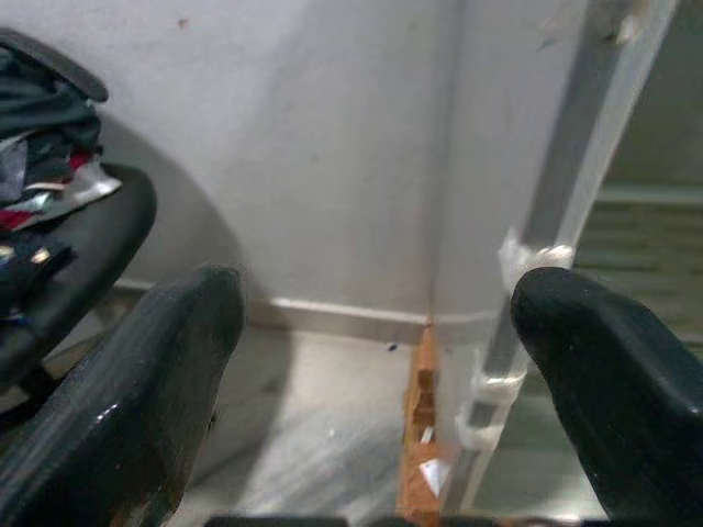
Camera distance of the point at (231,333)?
The distance between the camera and the point at (231,333) comes out to 9.4 cm.

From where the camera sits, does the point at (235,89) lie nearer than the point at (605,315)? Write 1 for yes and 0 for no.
0

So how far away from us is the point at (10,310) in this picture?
As far as I can tell, the point at (10,310) is 48.3 cm from the camera.

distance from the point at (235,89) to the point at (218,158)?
A straight line from the point at (235,89) to the point at (218,158) would be 13.6 cm long.

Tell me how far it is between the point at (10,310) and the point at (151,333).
The distance of the point at (10,310) from the point at (151,333) is about 54.2 cm.

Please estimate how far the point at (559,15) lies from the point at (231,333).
Measured in 3D, the distance from the point at (559,15) to the point at (231,333) is 19.7 cm.

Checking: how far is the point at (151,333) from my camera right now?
From where the picture was taken, the point at (151,333) is about 6.6 cm away.

